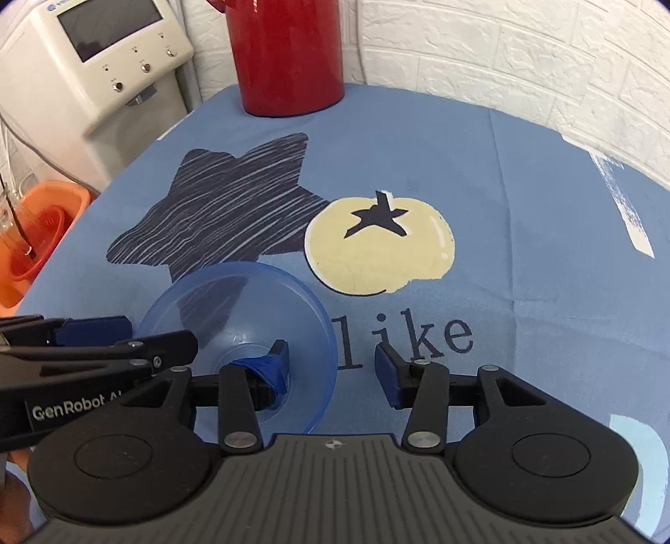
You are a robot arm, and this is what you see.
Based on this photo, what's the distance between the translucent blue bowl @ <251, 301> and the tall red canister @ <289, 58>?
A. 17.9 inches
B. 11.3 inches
B.
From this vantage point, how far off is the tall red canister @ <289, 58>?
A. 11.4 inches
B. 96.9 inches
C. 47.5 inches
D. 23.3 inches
A.
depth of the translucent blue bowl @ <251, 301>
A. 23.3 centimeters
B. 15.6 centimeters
B.
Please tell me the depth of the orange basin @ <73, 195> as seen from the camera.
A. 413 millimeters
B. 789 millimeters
A.
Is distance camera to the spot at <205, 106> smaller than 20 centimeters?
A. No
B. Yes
A.
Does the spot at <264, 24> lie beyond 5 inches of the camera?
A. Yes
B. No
A.
